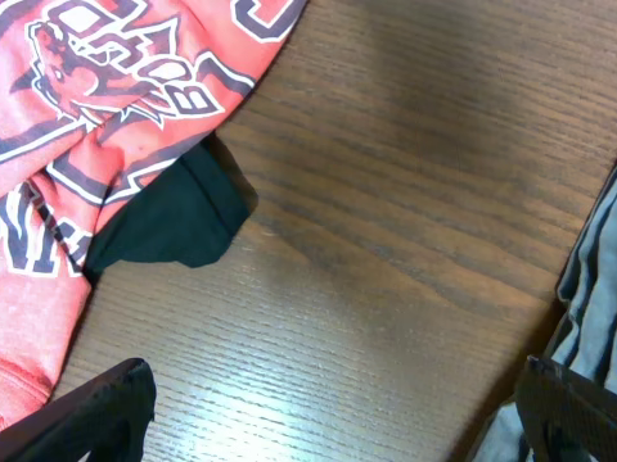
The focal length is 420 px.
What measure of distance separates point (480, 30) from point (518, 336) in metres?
0.166

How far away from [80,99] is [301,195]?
0.112m

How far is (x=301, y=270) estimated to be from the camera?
0.214 meters

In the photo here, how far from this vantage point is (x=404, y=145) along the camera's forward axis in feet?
0.715

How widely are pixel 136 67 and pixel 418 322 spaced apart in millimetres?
186

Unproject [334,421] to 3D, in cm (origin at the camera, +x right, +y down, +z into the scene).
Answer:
(1.3, 9.5, 20.7)

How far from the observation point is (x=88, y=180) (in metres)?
0.198

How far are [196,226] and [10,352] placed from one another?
10.4 centimetres

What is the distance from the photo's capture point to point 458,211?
0.214m

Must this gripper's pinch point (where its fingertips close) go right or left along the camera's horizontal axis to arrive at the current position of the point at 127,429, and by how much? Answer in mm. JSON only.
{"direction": "left", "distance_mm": 42}

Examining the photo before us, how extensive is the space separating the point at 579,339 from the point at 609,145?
0.355ft

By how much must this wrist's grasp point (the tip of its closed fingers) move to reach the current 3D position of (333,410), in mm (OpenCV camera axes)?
(7, 56, 112)

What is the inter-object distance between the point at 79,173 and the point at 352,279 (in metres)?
0.139

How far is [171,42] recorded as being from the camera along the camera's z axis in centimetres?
20.7

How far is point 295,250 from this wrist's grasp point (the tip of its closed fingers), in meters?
0.123

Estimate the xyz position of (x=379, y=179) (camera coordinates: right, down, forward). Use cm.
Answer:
(3.8, -2.7, 21.7)

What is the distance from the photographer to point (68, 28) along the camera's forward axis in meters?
0.200

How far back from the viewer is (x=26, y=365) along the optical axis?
0.672 feet

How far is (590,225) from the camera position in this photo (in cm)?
20.7

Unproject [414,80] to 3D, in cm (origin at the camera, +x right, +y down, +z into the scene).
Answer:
(5.7, -8.1, 22.1)

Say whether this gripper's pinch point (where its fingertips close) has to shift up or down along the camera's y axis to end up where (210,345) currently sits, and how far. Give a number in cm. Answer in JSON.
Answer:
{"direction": "down", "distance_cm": 2.4}

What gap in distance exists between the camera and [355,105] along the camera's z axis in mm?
221
